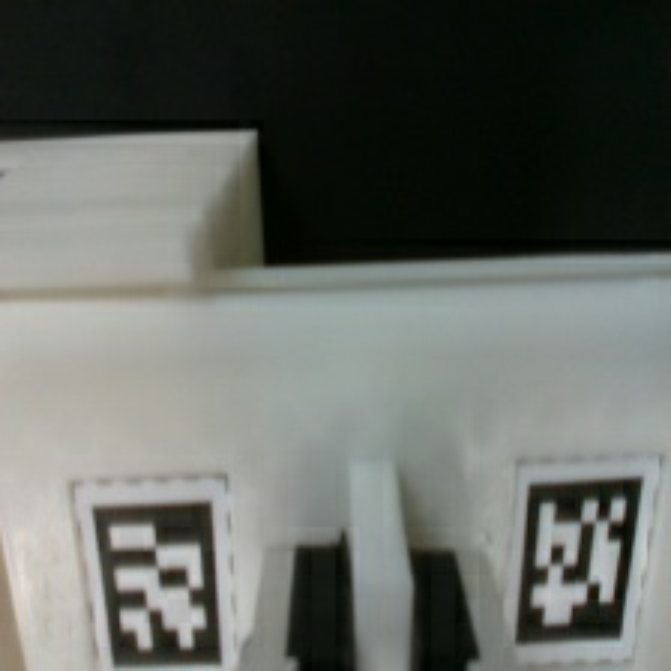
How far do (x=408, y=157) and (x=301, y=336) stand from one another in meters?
0.046

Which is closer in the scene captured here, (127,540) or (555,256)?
(127,540)

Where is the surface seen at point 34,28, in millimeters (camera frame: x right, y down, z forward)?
(-77, -43, 120)

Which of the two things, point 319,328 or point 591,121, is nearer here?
point 319,328

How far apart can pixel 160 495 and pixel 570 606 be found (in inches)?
3.90

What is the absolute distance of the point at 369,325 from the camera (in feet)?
0.324

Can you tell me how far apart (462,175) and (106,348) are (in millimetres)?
89

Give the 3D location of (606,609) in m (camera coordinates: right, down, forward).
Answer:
(0.066, 0.039, 0.117)

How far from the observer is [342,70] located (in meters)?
0.121

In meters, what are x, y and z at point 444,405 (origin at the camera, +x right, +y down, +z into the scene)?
(0.023, 0.009, 0.104)

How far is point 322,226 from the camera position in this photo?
0.130 m

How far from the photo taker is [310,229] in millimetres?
130

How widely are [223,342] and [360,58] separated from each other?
0.179 ft

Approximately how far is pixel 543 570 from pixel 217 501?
7.8 centimetres

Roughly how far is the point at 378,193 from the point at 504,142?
3.3 centimetres

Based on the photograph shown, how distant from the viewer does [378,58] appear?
12.0cm

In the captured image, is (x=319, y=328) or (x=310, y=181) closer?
(x=319, y=328)

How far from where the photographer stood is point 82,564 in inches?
4.33

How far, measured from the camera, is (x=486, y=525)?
0.364ft

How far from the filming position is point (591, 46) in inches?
4.68

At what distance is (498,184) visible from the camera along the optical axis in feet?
0.415
